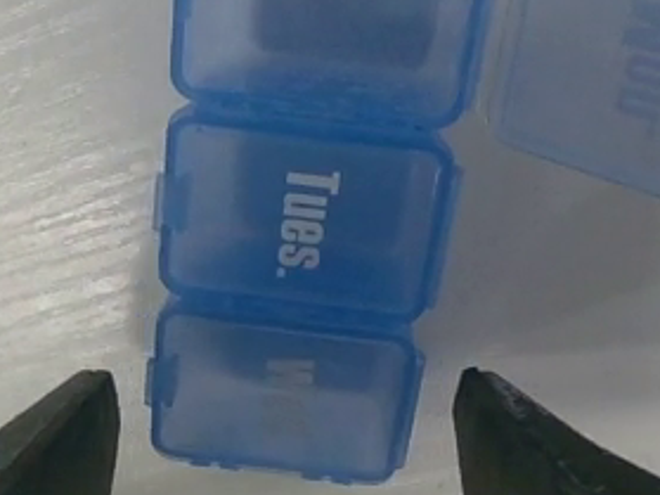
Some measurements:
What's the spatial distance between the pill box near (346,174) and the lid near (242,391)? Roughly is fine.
about 37mm
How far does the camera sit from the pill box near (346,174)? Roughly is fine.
about 125mm
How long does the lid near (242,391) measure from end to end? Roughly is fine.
about 40mm
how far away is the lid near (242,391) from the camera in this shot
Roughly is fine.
about 140mm
